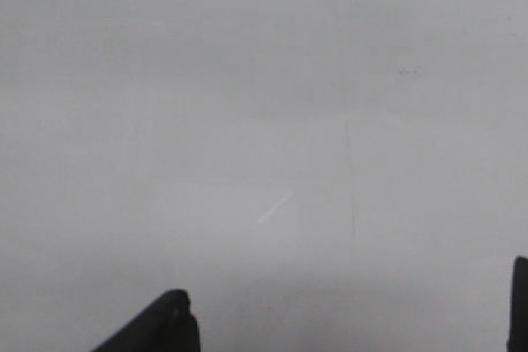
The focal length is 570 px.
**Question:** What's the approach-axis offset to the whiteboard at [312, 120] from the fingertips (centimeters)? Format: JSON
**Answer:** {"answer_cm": 19.5}

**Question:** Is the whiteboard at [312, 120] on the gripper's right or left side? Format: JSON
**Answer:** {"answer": "left"}

